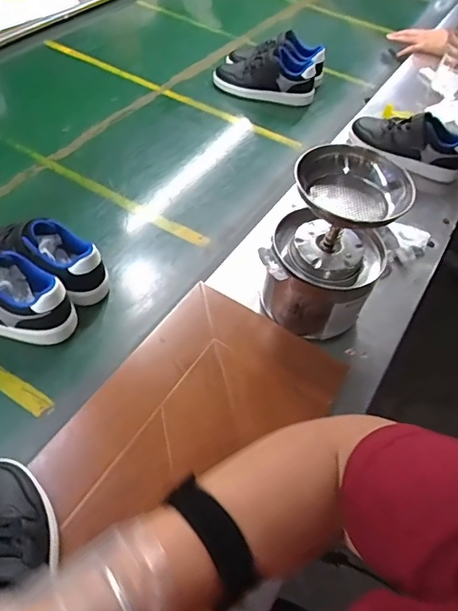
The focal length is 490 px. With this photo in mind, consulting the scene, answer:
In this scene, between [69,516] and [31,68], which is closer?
[69,516]

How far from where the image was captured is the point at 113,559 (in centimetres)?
26.8

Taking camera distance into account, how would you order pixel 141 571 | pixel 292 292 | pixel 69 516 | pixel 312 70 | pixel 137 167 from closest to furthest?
1. pixel 141 571
2. pixel 69 516
3. pixel 292 292
4. pixel 137 167
5. pixel 312 70

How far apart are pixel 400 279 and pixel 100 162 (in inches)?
22.47

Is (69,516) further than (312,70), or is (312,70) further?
(312,70)

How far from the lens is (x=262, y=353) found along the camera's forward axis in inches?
24.57

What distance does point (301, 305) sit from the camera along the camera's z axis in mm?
606

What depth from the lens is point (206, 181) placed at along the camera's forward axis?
3.064 ft

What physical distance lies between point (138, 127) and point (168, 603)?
0.920m

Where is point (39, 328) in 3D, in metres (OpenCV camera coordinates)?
(-0.240, 0.029, 0.612)

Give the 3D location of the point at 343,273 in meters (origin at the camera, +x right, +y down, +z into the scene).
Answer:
(0.137, -0.039, 0.601)

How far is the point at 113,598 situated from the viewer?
252mm

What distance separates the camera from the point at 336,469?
11.82 inches

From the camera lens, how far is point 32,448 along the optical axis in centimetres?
58.2

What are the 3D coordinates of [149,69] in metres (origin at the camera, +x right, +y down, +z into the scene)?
(-0.284, -0.842, 1.716)

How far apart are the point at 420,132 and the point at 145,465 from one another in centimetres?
77.3

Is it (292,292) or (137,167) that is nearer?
(292,292)

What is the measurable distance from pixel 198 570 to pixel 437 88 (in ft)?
4.401

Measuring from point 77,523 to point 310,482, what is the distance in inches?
11.45

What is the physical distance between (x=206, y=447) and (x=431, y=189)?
66.8 centimetres

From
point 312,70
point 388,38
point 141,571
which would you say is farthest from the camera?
point 388,38

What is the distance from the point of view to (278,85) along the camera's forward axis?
1.105m

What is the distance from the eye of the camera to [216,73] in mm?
1131
